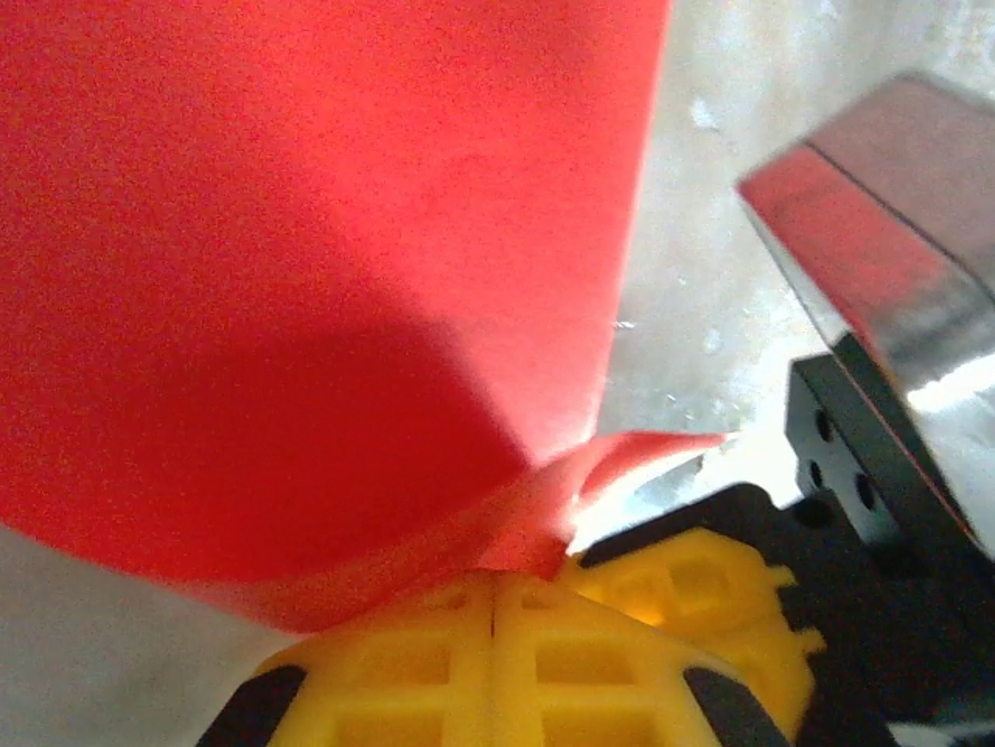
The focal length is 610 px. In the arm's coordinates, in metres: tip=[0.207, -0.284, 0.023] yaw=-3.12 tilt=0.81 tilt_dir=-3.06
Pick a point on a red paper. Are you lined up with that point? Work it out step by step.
Red paper: at (311, 280)
Going straight down, the gripper lands at: (445, 569)
Gap right in the picture ≈ -0.018 m
Gap up in the picture ≈ 0.051 m
Picture right, in the arm's axes = (cos(yaw), sin(yaw)) = (cos(-3.12), sin(-3.12)) = (-1.000, -0.022)
Picture up, in the arm's axes = (-sin(yaw), cos(yaw)) = (0.022, -1.000)
Move = gap right · picture right + gap up · picture up = -0.018 · (-1.000, -0.022) + 0.051 · (0.022, -1.000) = (0.019, -0.051) m
Target = tip + move = (0.207, -0.284) + (0.019, -0.051) = (0.226, -0.335) m
Distance to move = √(0.019² + (-0.051)²) = 0.054 m
Lined up (within 0.02 m)? 0.054 ≥ 0.02, so no
